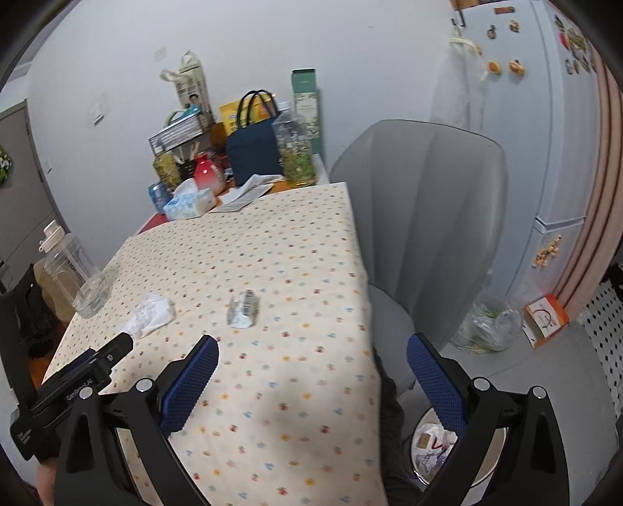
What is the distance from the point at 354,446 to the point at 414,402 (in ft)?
2.598

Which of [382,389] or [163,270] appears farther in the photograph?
[163,270]

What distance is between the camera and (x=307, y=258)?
0.373m

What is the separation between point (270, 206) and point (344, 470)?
0.519 m

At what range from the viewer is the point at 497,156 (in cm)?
29.0

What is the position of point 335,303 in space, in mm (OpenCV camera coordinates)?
(29, 45, 294)

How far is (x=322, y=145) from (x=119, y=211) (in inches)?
46.62

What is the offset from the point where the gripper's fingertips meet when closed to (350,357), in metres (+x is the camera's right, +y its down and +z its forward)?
(0.039, 0.058, 0.105)

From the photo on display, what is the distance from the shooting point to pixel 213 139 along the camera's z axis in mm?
818

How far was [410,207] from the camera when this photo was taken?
51.8 cm

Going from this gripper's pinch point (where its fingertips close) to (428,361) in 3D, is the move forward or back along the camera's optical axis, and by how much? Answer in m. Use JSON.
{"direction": "back", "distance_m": 0.045}

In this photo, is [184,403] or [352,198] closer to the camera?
[184,403]

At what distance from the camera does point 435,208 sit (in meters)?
0.444

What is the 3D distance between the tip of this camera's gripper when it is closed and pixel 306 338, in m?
0.140

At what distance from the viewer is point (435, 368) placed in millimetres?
79

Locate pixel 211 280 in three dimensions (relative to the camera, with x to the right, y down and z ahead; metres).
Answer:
(-0.167, 0.022, 0.375)

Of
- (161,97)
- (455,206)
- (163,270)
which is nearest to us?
(455,206)

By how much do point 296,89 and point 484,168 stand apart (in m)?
0.735

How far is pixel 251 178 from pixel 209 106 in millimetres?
516

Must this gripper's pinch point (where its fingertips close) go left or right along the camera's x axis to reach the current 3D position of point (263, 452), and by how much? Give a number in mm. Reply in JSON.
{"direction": "left", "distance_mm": 45}

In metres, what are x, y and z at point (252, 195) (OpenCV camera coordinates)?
(-0.163, -0.195, 0.625)

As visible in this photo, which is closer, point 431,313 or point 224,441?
point 224,441

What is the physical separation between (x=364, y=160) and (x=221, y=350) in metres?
0.539

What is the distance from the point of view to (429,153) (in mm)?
441

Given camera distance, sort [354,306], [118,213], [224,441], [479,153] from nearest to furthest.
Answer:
[224,441] < [354,306] < [479,153] < [118,213]

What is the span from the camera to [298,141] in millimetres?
533

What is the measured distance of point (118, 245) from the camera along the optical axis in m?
1.165
